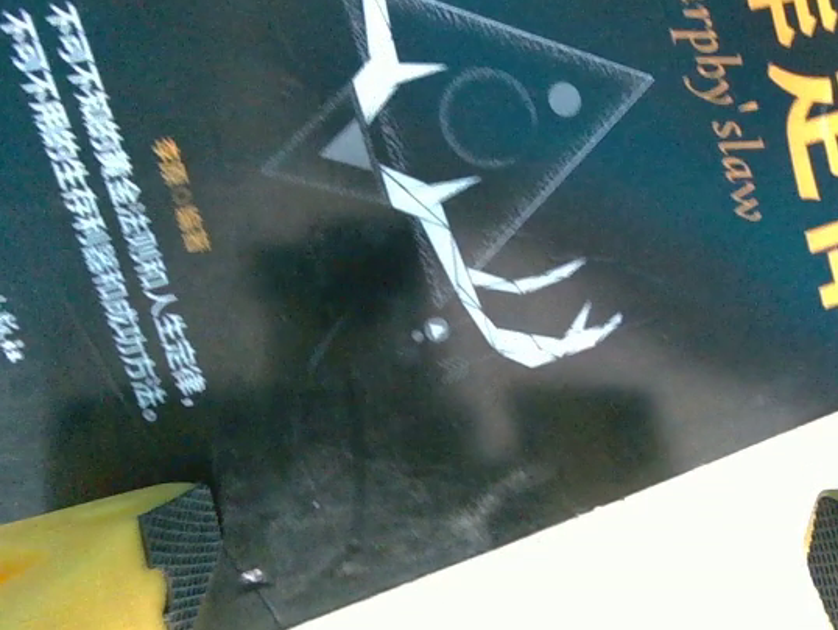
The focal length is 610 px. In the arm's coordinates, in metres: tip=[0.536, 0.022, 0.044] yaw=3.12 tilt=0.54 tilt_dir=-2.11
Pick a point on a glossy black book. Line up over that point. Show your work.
Glossy black book: pixel (469, 203)
Going straight down, the gripper lands at: (484, 488)
Gap right in the picture ≈ -0.003 m
Gap up in the picture ≈ 0.050 m
Picture right, in the arm's axes = (cos(yaw), sin(yaw)) = (cos(3.12), sin(3.12)) = (-1.000, 0.022)
Picture up, in the arm's axes = (-sin(yaw), cos(yaw)) = (-0.022, -1.000)
Move = gap right · picture right + gap up · picture up = -0.003 · (-1.000, 0.022) + 0.050 · (-0.022, -1.000) = (0.002, -0.050) m
New position = tip + move = (0.536, 0.022) + (0.002, -0.050) = (0.538, -0.028) m
Distance to move = √(0.002² + (-0.050)²) = 0.050 m
Lined up to begin with (within 0.02 m)? 0.050 ≥ 0.02, so no
